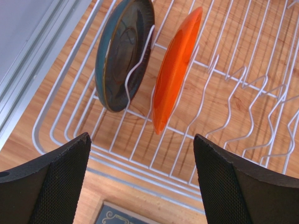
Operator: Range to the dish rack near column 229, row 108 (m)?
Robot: approx. 0.330 meters
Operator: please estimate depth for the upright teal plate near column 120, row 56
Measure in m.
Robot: approx. 0.229 meters
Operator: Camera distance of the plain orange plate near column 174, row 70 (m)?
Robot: approx. 0.172 meters
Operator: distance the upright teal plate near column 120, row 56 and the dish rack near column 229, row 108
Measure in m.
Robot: approx. 0.199 meters
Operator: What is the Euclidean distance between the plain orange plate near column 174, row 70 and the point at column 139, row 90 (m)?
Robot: approx. 0.144 meters
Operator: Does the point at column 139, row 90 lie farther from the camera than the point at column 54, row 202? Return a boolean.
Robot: true
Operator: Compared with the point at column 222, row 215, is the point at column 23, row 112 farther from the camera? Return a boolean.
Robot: true
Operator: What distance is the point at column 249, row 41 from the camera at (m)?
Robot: approx. 0.360 meters
